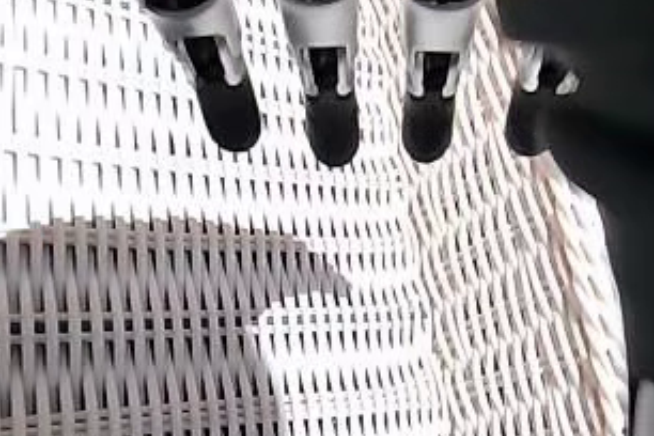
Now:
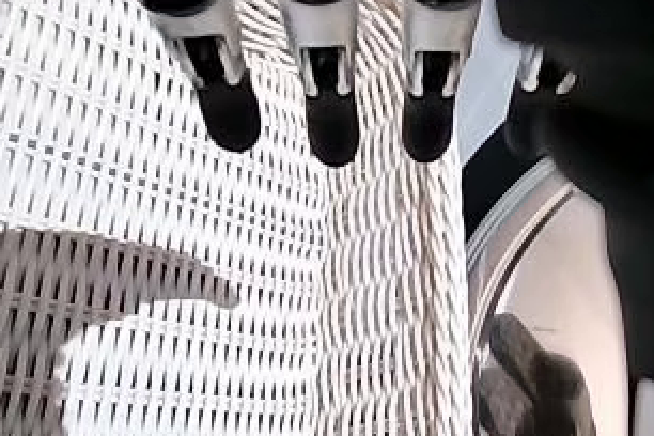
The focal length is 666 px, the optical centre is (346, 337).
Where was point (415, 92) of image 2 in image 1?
on the gripper
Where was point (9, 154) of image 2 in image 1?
out of view
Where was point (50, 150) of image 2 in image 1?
out of view
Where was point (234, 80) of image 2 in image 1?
on the gripper
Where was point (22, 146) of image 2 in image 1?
out of view
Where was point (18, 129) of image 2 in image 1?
out of view
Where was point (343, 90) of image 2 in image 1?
on the gripper
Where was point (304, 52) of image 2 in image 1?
on the gripper
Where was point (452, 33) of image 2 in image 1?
on the gripper
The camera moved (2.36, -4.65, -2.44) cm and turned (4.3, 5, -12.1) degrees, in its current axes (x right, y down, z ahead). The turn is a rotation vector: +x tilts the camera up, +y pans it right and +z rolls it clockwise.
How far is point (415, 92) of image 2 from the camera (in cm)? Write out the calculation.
Match in image 1: it moves with the camera, so can't triangulate
Estimated depth: about 14.8 cm
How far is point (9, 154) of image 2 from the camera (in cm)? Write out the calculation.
Match in image 1: out of view, so can't triangulate
Estimated depth: about 23.1 cm
